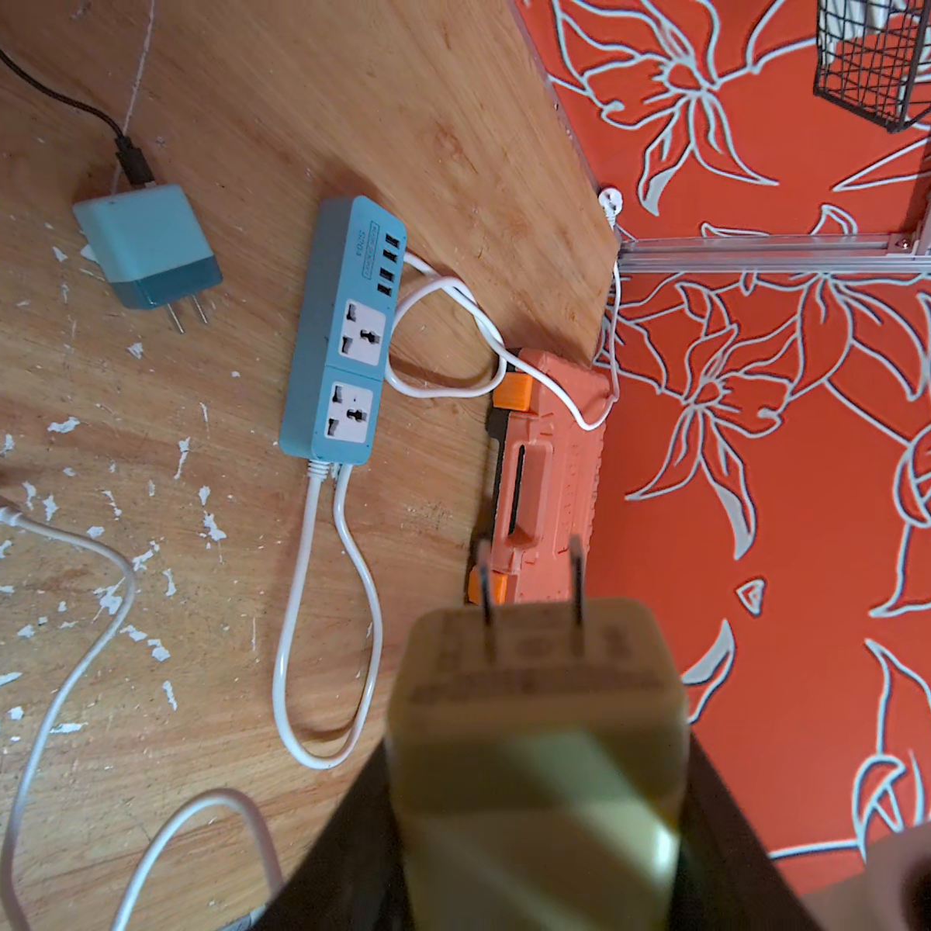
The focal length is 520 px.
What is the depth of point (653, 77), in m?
0.557
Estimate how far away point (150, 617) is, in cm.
28.0
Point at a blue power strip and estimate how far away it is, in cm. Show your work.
Pixel: (333, 399)
Edge pixels: (323, 460), (367, 198)
Size in the image = √((367 − 323)² + (460 − 198)²) = 266 px
Real size ≈ 15.8 cm
Depth = focal length × real size ÷ size in the image = 520 × 15.8 ÷ 266 = 30.9 cm
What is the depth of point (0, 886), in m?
0.239
